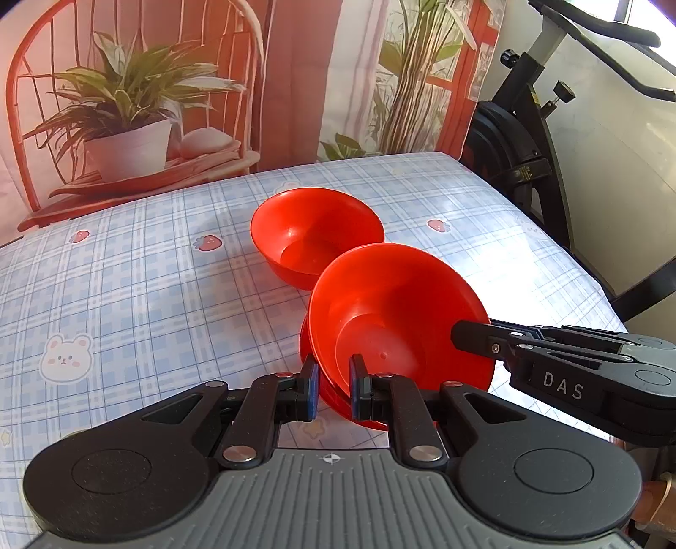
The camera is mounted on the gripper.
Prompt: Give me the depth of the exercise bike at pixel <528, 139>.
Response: 0.604 m

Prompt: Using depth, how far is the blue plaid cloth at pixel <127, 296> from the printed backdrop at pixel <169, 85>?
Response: 0.309 m

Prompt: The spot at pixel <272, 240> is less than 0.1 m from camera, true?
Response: no

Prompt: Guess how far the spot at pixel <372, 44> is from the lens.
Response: 0.421 m

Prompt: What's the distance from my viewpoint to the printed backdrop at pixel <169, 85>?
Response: 0.340 m

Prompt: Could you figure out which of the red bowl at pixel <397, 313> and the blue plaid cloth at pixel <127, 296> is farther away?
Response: the blue plaid cloth

